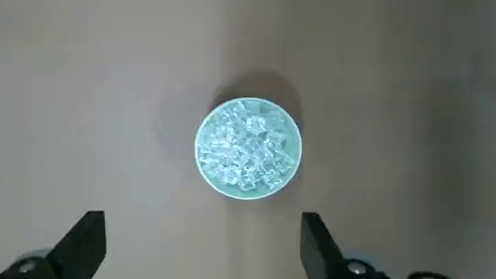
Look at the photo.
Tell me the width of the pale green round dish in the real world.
Something like 13.6 centimeters.
